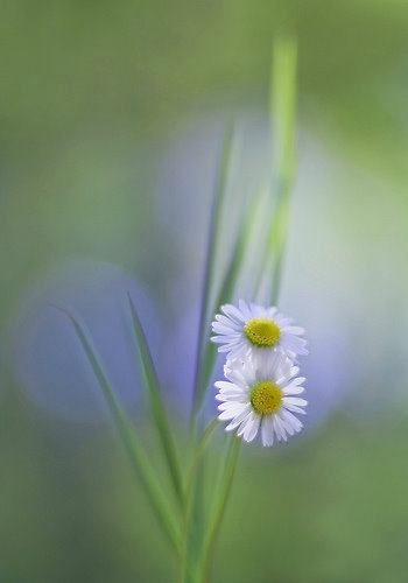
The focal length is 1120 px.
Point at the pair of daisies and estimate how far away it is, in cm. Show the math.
Location: (259, 372)
Edges: (251, 303), (268, 445)
Size in the image = √((268 − 251)² + (445 − 303)²) = 143 px
True size ≈ 3.3 cm
Depth = focal length × true size ÷ size in the image = 1120 × 3.3 ÷ 143 = 25.8 cm
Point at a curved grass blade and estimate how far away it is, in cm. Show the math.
Location: (211, 275)
Edges: (192, 422), (230, 128)
Size in the image = √((230 − 192)² + (422 − 128)²) = 296 px
True size ≈ 7.1 cm
Depth = focal length × true size ÷ size in the image = 1120 × 7.1 ÷ 296 = 26.9 cm
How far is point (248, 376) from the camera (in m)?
0.254
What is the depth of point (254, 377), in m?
0.254
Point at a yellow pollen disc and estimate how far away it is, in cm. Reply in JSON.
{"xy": [262, 332], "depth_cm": 26.0}
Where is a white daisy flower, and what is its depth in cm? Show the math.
Location: (261, 398)
Edges: (225, 365), (297, 432)
Size in the image = √((297 − 225)² + (432 − 365)²) = 98 px
True size ≈ 2.2 cm
Depth = focal length × true size ÷ size in the image = 1120 × 2.2 ÷ 98 = 25.1 cm
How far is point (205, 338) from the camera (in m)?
0.262
